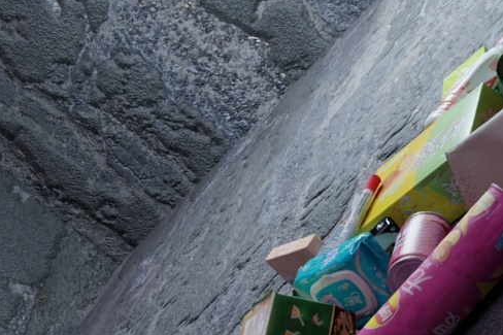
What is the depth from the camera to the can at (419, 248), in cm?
102.9
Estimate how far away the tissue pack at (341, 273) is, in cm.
109.7
